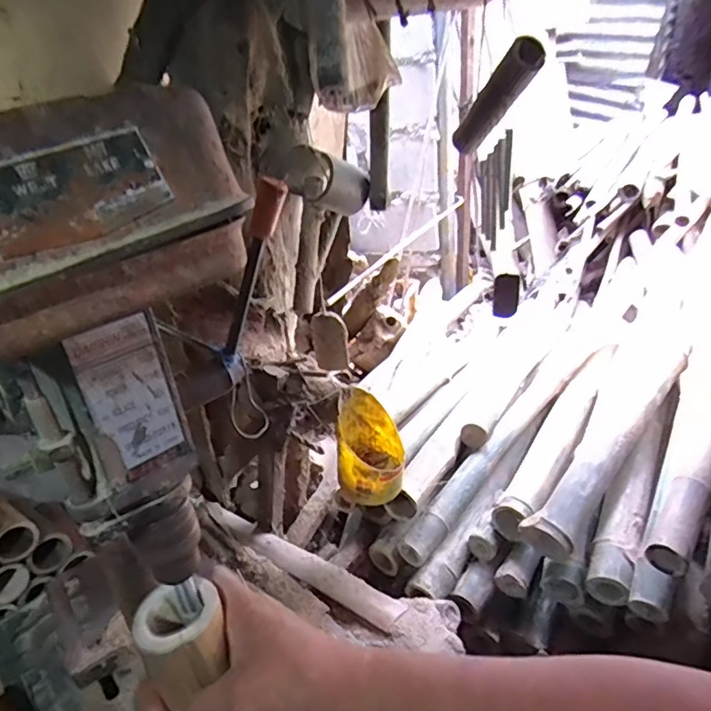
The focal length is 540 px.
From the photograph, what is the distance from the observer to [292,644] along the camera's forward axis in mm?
349

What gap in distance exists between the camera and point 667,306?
4.221 feet

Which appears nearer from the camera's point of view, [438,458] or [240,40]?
[240,40]

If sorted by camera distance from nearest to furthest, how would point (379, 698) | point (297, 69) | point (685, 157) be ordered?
point (379, 698)
point (297, 69)
point (685, 157)

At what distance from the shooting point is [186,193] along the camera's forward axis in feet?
0.773

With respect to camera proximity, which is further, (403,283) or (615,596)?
(403,283)

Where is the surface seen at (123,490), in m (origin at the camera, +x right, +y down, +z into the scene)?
(-0.125, 0.073, 0.293)

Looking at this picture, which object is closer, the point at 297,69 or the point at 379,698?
the point at 379,698

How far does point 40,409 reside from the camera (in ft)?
0.854

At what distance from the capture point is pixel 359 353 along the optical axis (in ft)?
4.881

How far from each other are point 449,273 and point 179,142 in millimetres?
2104

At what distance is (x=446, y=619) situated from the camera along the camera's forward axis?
0.676m

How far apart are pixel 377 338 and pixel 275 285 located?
64.4 cm

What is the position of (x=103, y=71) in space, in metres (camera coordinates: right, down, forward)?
(-0.355, -0.399, 0.762)

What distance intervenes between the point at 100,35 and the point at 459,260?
171.7 centimetres

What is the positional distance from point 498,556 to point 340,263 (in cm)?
88.5

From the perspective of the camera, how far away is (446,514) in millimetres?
865

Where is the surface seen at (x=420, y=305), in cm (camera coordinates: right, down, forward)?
(20.3, -15.6, 168.4)

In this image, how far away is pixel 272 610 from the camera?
365mm

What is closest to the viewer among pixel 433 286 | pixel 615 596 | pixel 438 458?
pixel 615 596

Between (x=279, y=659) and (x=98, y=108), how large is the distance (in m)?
0.321

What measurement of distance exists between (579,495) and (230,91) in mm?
733

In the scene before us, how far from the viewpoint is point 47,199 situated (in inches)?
8.03
